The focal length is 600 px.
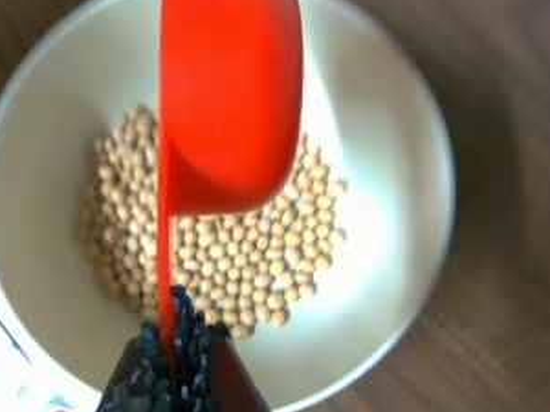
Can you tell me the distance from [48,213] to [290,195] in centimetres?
10.6

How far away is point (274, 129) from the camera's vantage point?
0.115 meters

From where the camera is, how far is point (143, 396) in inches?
3.07

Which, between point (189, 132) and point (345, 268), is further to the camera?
point (345, 268)

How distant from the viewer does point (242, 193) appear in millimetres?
117

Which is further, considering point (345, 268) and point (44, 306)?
point (345, 268)

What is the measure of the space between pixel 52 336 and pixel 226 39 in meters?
0.142

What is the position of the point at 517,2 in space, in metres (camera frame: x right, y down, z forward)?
(0.128, -0.110, 0.342)

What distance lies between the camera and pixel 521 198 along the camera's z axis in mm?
317

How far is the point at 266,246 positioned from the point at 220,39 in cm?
16.2

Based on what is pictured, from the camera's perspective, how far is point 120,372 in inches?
3.39

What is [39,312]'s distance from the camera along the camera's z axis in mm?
209

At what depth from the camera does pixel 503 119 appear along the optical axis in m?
0.326

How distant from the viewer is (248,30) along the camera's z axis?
0.113 metres

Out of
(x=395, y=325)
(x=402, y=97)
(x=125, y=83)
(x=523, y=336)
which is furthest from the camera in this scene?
(x=523, y=336)

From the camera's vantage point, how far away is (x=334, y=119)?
0.262m

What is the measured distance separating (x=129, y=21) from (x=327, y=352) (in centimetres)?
14.8

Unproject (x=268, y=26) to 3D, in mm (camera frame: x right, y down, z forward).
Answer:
(-2, -35, 114)

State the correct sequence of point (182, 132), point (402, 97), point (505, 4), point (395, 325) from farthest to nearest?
point (505, 4) > point (402, 97) > point (395, 325) > point (182, 132)

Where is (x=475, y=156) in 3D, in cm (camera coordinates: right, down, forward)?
(9.8, -2.6, 32.1)

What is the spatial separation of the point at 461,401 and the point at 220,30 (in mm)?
238

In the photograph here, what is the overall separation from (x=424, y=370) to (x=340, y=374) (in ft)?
0.364

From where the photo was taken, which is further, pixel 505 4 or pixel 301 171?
pixel 505 4
